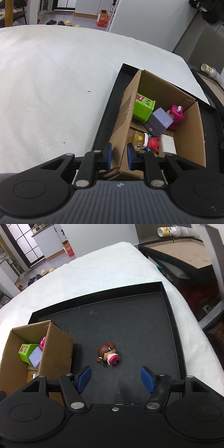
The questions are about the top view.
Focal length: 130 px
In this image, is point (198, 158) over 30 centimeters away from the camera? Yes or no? no
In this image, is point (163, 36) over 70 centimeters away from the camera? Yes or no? yes
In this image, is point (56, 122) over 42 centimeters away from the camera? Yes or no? no
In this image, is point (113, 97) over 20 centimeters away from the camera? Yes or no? yes
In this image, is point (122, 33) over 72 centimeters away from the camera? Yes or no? yes
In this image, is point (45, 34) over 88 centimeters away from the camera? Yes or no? no
